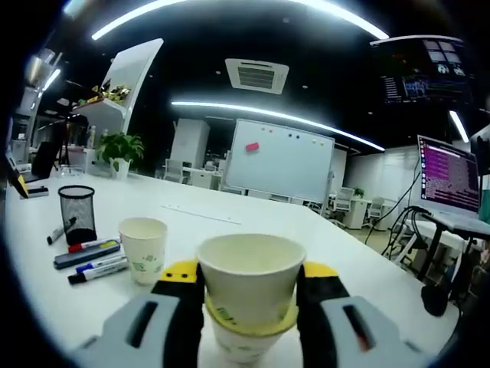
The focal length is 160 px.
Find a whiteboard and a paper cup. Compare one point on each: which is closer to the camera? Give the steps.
Whiteboard: pixel (288, 165), depth ≈ 131.3 cm
Paper cup: pixel (145, 252), depth ≈ 14.9 cm
Depths: 14.9 < 131.3
Answer: paper cup
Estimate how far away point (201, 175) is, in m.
3.129
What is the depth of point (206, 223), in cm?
46.8
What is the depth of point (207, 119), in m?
5.322
